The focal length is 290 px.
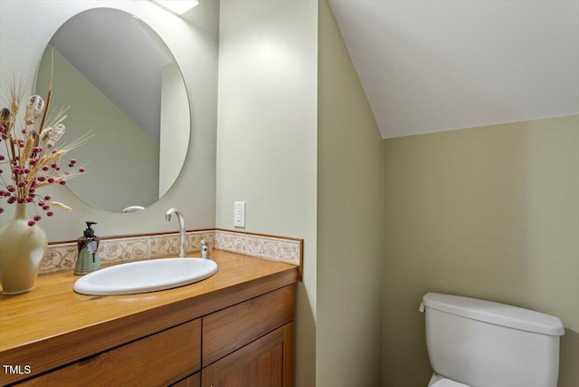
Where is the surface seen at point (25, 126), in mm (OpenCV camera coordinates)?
(-884, -224, 977)

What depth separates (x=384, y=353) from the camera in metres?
1.69

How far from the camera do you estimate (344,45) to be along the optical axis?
137 cm

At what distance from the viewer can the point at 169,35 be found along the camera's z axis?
139 cm

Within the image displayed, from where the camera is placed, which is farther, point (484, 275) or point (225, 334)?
point (484, 275)

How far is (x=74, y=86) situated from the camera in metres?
1.12

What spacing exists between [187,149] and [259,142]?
37 centimetres

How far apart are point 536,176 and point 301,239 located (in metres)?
1.09

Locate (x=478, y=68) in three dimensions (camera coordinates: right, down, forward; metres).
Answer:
(0.81, -0.53, 1.25)

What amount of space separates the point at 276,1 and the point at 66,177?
112 cm

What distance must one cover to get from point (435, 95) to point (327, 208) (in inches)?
31.0

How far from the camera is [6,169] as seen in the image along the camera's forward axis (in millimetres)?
948

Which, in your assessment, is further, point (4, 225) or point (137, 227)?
point (137, 227)

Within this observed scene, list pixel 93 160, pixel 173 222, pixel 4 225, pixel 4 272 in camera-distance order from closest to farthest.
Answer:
1. pixel 4 272
2. pixel 4 225
3. pixel 93 160
4. pixel 173 222

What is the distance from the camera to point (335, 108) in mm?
1269

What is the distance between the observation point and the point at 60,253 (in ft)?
3.40

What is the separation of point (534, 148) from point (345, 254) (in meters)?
0.97

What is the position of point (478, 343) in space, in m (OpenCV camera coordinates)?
(0.81, 0.65, 1.26)

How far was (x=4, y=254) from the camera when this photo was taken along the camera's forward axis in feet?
2.57

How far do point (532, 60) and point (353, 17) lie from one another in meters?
0.73

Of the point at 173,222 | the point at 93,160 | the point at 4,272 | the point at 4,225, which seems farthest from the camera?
the point at 173,222

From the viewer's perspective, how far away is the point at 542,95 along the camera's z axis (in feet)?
4.05

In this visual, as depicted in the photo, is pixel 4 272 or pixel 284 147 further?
pixel 284 147
